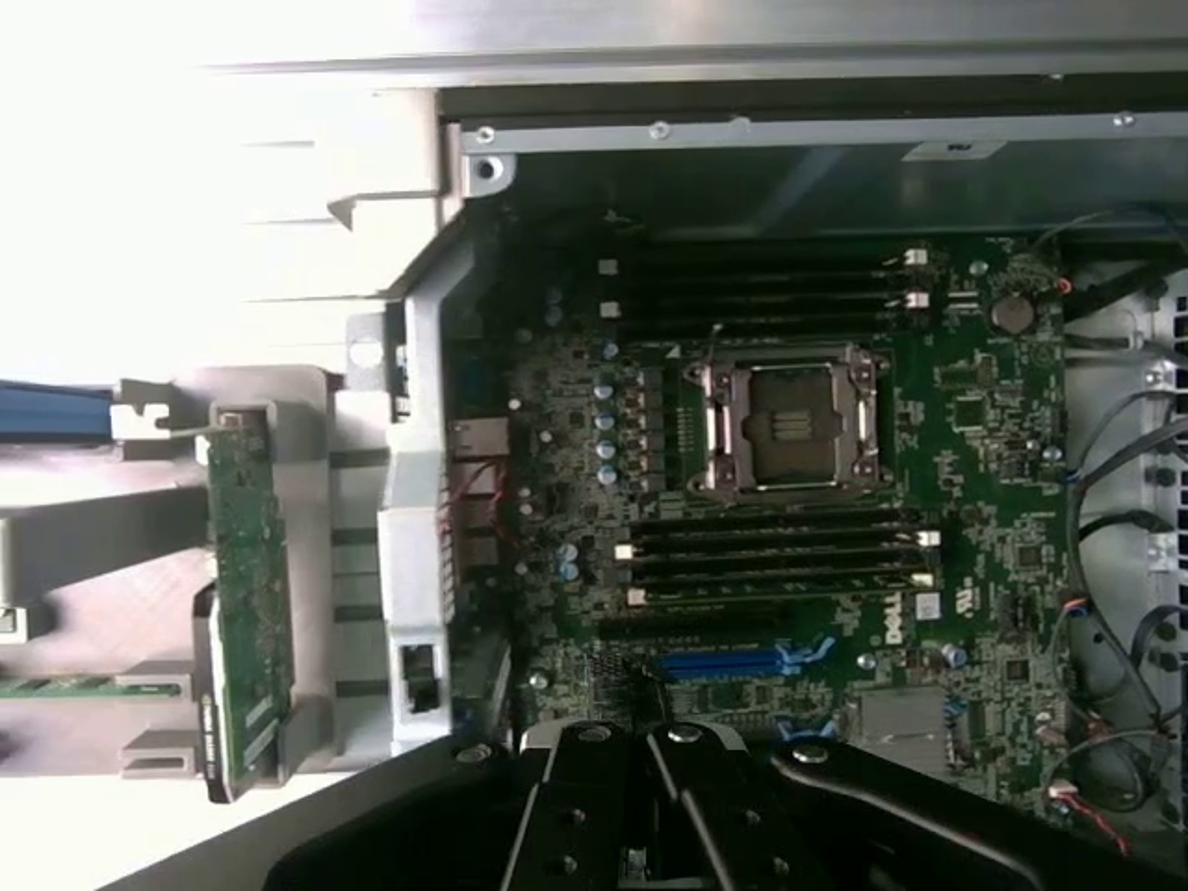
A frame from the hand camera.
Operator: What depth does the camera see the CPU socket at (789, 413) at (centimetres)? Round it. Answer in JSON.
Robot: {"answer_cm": 36}
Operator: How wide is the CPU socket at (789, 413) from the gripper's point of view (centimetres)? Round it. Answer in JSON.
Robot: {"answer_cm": 8}
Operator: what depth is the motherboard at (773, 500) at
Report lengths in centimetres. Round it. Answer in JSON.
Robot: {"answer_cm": 36}
